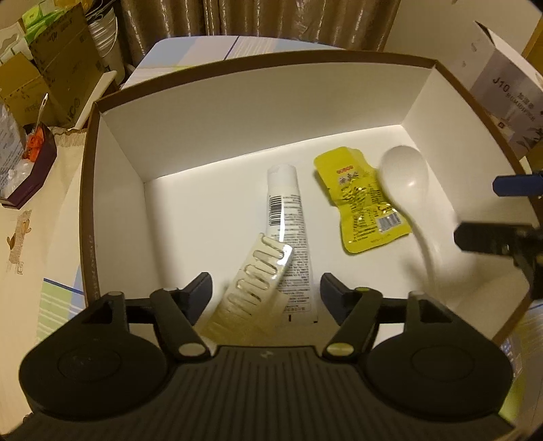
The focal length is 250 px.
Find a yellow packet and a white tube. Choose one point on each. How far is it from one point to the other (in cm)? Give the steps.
Yellow packet: pixel (370, 222), depth ≈ 22.7 cm
White tube: pixel (285, 227), depth ≈ 21.1 cm
Gap in the image plane ≈ 8.3 cm
Depth gap = 22.7 - 21.1 = 1.6 cm
Distance = sqrt(gap in the image plane^2 + depth gap^2) = sqrt(8.3^2 + 1.6^2) = 8.5 cm
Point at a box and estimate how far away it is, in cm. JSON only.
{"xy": [80, 72], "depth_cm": 68.7}
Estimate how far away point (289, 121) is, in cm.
23.8
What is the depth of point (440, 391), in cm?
3.6
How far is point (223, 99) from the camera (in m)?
0.188
